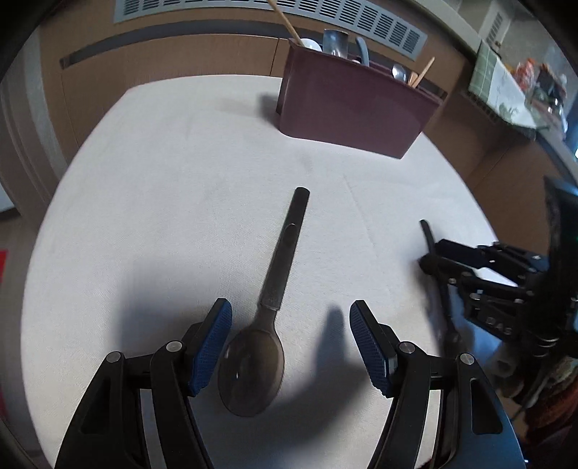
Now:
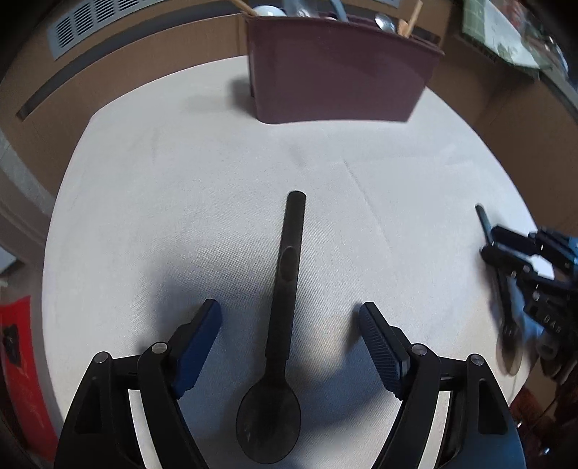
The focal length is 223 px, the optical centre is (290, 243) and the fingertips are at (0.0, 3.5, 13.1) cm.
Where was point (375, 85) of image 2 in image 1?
[379, 123]
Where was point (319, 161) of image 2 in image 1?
[324, 171]
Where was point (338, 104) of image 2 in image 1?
[346, 132]
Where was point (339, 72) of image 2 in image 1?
[353, 107]
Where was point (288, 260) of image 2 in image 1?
[290, 233]
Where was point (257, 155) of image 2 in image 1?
[275, 156]
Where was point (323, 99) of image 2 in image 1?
[335, 126]
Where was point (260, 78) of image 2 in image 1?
[290, 98]
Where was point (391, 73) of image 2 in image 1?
[394, 115]
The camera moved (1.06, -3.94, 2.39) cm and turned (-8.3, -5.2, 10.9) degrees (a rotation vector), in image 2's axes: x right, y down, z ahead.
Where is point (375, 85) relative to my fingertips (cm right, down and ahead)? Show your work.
Match in image 1: (379, 123)
Lens distortion: too large to triangulate
Estimated depth ~ 15.4 cm
Right of the camera ~ 7.8 cm
Down from the camera ~ -14.5 cm
Offset = (right, down, depth) - fingertips = (7.8, -14.5, 15.4) - (0.0, 3.5, 13.1) = (7.8, -18.0, 2.3) cm
Between the fingers? no
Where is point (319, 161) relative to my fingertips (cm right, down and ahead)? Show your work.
Match in image 1: (324, 171)
Lens distortion: small
Without the rotation = (324, 171) rotated by (8.3, 5.2, -10.9) degrees = (329, 124)
Disparity in y = 124 - 161 = -37 px
Pixels from centre = 124 - 243 = -119 px
Depth = (focal length * move down - pixels from centre * move ahead) / disparity = (223 * (-3.94) - (-119) * 2.39) / (-37) = (-878.62 - (-284.41)) / (-37) = -594.21 / (-37) = 16.1 cm
Right of the camera ~ 2.3 cm
Down from the camera ~ -6.3 cm
Offset = (right, down, depth) - fingertips = (2.3, -6.3, 16.1) - (0.0, 3.5, 13.1) = (2.3, -9.8, 3.0) cm
Between the fingers? no
